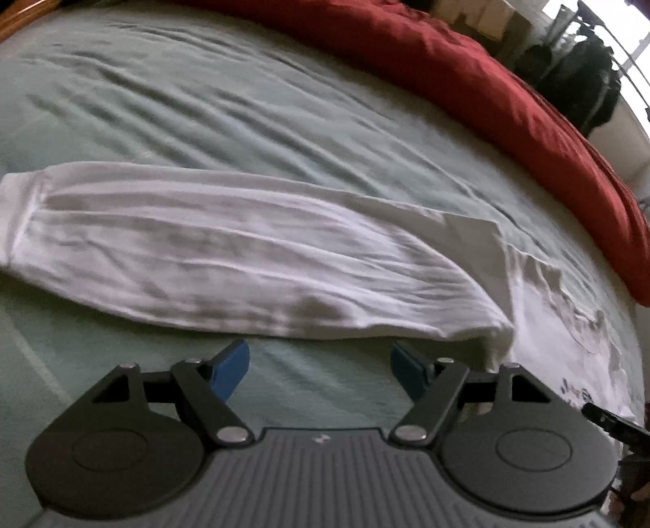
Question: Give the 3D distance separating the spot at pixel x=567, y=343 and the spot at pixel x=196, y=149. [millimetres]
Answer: ~447 millimetres

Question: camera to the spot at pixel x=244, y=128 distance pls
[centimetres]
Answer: ~24.9 centimetres

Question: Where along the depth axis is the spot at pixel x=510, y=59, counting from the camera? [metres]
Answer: ~1.100 metres

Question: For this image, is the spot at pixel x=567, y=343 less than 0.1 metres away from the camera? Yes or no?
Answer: No

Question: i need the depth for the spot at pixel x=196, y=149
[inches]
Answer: ~8.6 inches

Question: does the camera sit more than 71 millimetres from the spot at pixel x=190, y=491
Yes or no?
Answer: No

